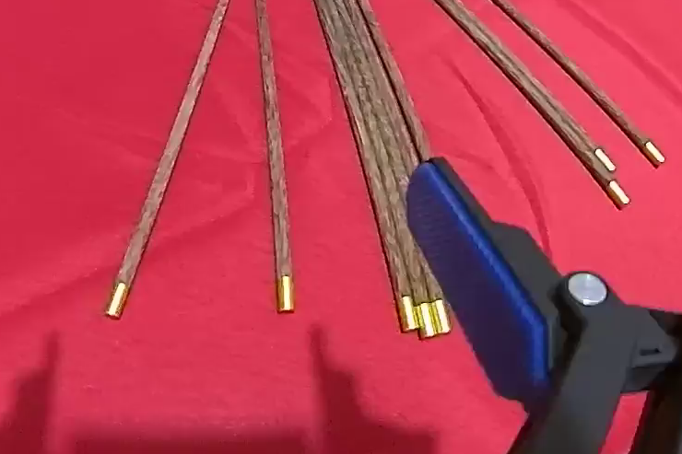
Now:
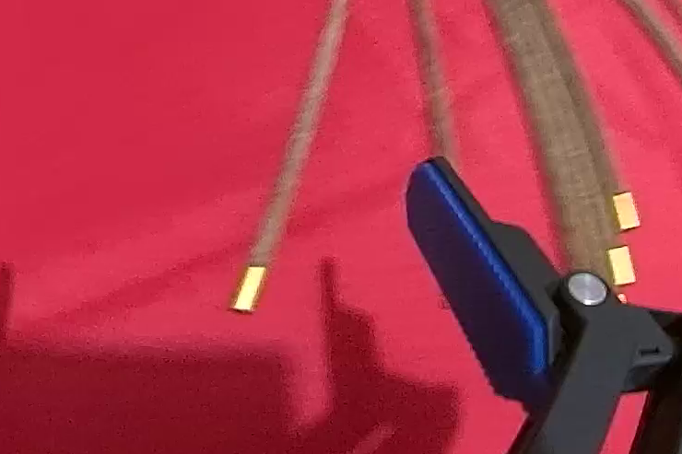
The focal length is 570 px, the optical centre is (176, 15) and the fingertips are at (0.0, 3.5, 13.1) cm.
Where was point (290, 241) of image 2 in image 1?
[148, 265]
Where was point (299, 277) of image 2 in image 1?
[157, 291]
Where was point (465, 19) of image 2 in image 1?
[311, 76]
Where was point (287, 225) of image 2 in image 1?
[144, 254]
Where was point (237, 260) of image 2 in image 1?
[111, 279]
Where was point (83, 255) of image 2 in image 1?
[7, 278]
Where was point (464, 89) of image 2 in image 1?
[300, 138]
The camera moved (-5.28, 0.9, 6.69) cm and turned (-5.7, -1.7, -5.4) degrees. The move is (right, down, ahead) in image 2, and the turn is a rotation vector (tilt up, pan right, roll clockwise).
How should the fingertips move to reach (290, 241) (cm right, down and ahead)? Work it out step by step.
Match in image 1: (148, 265)
Lens distortion: too large to triangulate
Depth by eye ~ 18.0 cm
Right of the camera ~ 3.9 cm
Down from the camera ~ 7.7 cm
From the fingertips = (right, down, depth) - fingertips = (3.9, 7.7, 18.0) - (0.0, 3.5, 13.1) = (3.9, 4.2, 4.9) cm
Between the fingers? no
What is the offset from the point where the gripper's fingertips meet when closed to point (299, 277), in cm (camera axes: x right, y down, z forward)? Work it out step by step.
Match in image 1: (157, 291)
Lens distortion: too large to triangulate
Depth by eye ~ 17.2 cm
Right of the camera ~ 4.1 cm
Down from the camera ~ 8.7 cm
From the fingertips = (right, down, depth) - fingertips = (4.1, 8.7, 17.2) - (0.0, 3.5, 13.1) = (4.1, 5.2, 4.1) cm
Between the fingers? no
